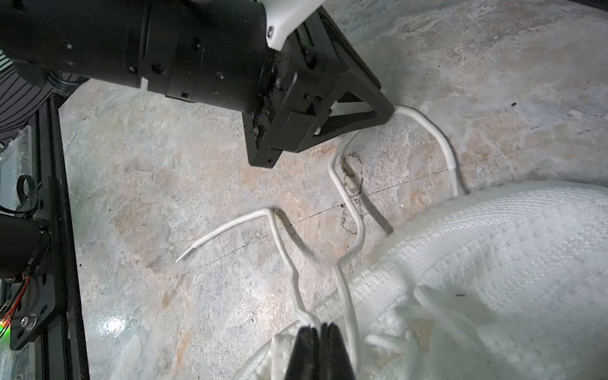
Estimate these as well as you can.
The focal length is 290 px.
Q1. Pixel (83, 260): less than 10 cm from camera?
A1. no

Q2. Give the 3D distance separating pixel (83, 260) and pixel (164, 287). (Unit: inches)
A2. 5 in

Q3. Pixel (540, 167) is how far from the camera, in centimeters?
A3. 17 cm

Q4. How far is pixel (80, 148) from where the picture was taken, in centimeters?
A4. 42 cm

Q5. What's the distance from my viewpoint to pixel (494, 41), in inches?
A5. 8 in

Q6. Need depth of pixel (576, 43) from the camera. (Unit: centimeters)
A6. 18 cm

